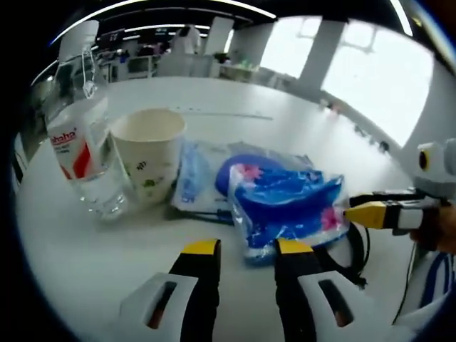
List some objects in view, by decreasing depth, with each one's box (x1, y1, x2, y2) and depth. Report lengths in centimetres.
1. clear plastic bag: [171, 141, 313, 224]; 15.6 cm
2. white paper cup: [110, 109, 186, 203]; 9.6 cm

